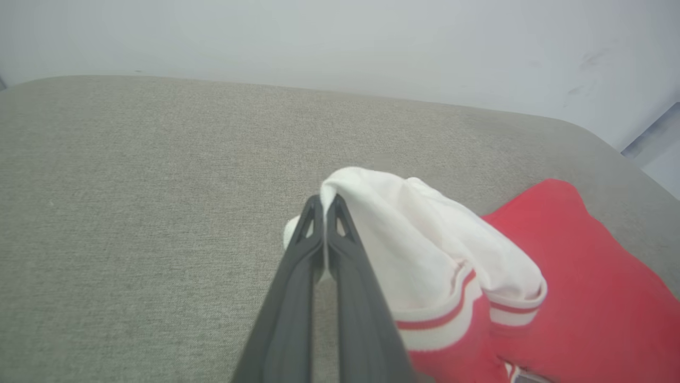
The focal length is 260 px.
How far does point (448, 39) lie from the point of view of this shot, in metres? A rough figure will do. 0.57 m
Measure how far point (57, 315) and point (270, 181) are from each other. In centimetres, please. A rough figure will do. 17 cm
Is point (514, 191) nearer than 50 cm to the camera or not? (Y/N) Y
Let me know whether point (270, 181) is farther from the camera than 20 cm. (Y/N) Y
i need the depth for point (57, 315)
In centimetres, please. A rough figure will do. 15 cm
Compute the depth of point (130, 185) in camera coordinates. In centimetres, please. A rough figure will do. 23 cm
